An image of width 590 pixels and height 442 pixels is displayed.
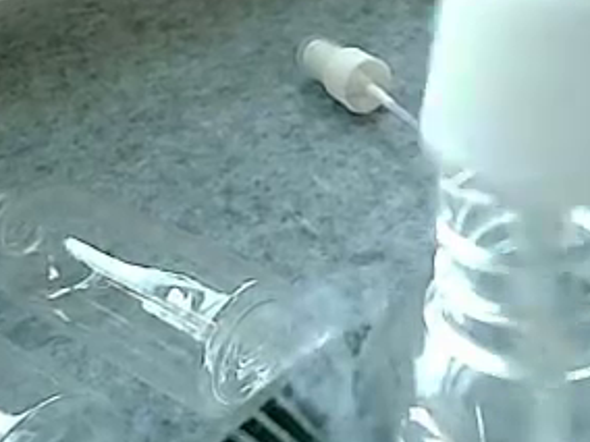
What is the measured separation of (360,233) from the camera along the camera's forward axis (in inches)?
13.55

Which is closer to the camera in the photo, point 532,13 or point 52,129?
point 532,13

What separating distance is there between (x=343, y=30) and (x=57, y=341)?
232 millimetres

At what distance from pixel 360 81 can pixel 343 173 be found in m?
0.047

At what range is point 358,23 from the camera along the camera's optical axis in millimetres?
480

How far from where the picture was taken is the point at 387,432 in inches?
4.11

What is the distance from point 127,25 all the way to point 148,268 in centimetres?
19.9

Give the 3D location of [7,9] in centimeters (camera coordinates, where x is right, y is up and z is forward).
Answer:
(-14.9, 11.2, 52.3)

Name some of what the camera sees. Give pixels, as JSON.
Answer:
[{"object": "clear bottle", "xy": [547, 333]}]

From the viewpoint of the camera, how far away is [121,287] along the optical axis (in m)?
0.332

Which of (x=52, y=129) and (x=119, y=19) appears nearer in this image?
(x=52, y=129)

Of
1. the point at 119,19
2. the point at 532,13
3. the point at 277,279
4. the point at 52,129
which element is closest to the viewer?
the point at 532,13

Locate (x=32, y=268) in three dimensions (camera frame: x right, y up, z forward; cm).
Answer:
(-9.0, -1.6, 34.4)

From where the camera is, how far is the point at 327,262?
332 mm

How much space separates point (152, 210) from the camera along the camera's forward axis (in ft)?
1.205

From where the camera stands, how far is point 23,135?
41.6 centimetres

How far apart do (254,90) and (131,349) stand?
16.5 cm

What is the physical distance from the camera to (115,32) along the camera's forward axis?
1.613 feet
